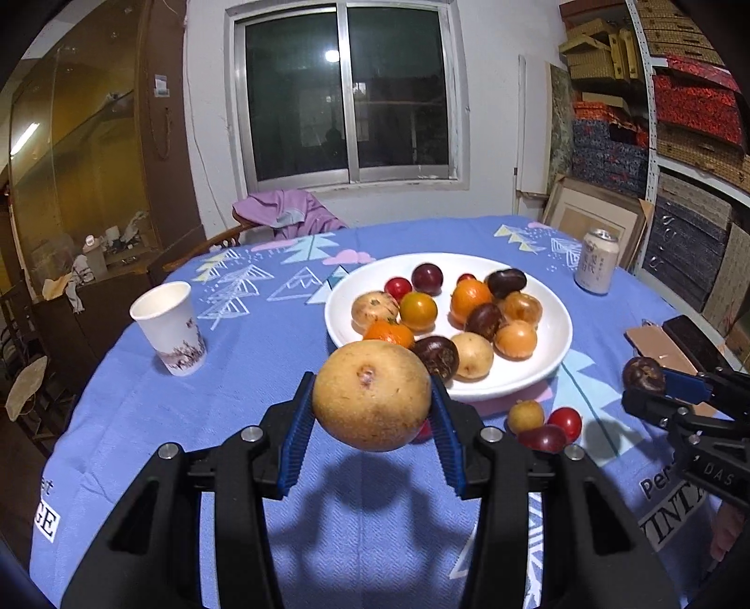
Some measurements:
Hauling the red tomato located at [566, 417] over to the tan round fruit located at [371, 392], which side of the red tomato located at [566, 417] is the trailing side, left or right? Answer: right
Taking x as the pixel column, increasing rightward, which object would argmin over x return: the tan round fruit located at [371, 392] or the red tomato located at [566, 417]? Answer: the tan round fruit
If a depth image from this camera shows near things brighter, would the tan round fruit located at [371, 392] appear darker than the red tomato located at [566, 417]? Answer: no
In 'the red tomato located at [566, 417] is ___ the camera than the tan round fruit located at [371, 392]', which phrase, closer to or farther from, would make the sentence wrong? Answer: closer to
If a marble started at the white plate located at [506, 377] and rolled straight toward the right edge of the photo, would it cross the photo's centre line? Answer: no
